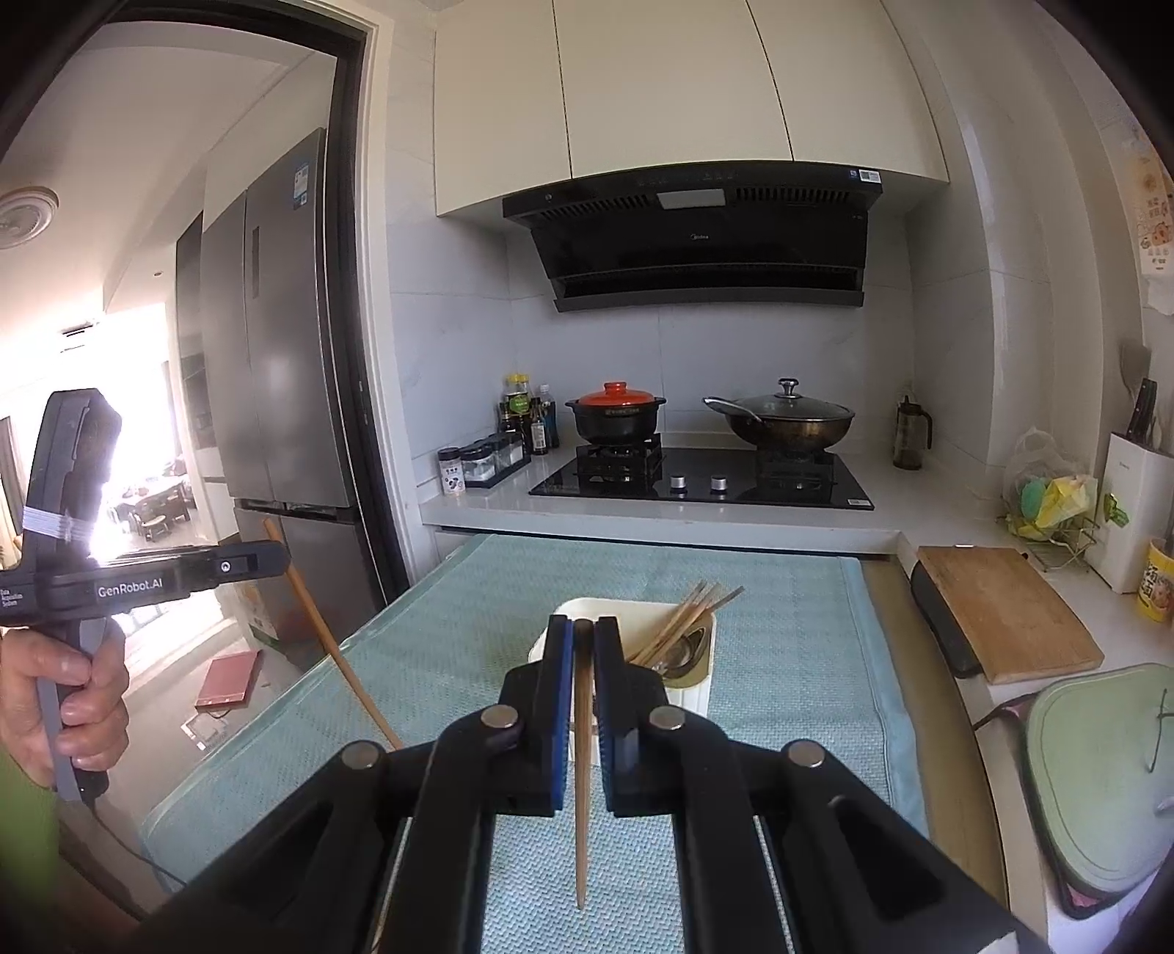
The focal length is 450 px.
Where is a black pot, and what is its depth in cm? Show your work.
Pixel: (601, 425)
Opposite edges: (575, 424), (656, 421)
Span in pixels = sqrt((656 - 575)^2 + (424 - 421)^2) = 81 px
Actual span ≈ 20.2 cm
Depth = focal length * actual span / span in pixels = 450 * 20.2 / 81 = 112.2 cm
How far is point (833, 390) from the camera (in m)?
1.131
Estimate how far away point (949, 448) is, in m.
0.808
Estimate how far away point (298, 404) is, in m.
1.017
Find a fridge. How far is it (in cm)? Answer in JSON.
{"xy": [263, 273], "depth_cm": 92.5}
